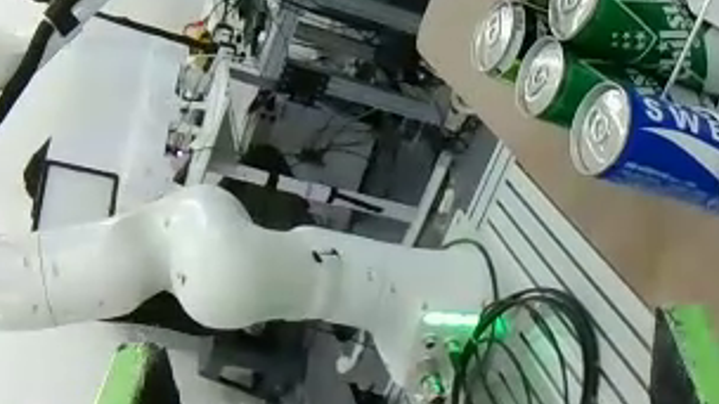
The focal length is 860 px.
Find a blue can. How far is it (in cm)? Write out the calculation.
Location: (642, 142)
Endpoints: (667, 196), (694, 108)
Apparent size = sqrt((694 - 667)^2 + (196 - 108)^2) = 92 px
Real size: about 5.1 cm
Depth = focal length * real size / apparent size = 860 * 5.1 / 92 = 47.7 cm
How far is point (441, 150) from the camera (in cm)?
309.1
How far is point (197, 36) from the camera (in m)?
3.013
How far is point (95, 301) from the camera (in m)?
0.873
